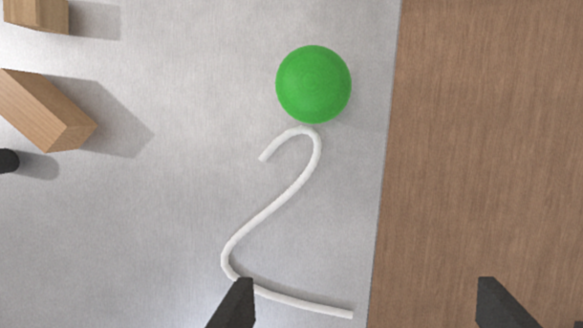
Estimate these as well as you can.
Q1. Would the gripper still be short of the block located at (x=39, y=110) after advancing 4 centimetres in the direction it points?
(A) No
(B) Yes
A1. B

Q2. Would the gripper still be short of the ball after advancing 4 centimetres in the direction it points?
(A) No
(B) Yes
A2. B

Q3. Would the gripper still be short of the cube located at (x=34, y=9) after advancing 20 centimetres in the direction it points?
(A) Yes
(B) No
A3. B

Q4. Would the gripper still be short of the cylinder after advancing 20 centimetres in the direction it points?
(A) No
(B) Yes
A4. A

